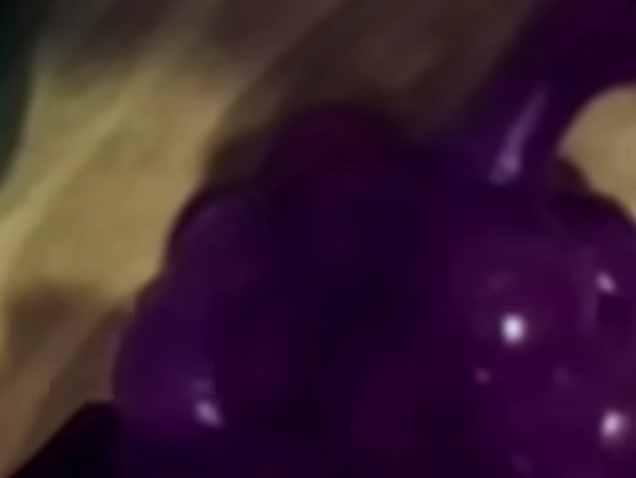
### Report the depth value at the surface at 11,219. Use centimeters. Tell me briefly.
The distance between the lens and the surface at 11,219 is 16.3 centimeters.

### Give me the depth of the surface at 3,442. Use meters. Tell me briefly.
From the lens, the surface at 3,442 is about 0.183 meters away.

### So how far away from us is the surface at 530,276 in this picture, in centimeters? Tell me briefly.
The distance between the lens and the surface at 530,276 is 10.0 centimeters.

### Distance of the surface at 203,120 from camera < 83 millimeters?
no

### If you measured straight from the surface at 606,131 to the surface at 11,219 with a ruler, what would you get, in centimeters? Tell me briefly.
The distance from the surface at 606,131 to the surface at 11,219 is 9.6 centimeters.

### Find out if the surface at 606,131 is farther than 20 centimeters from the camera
no

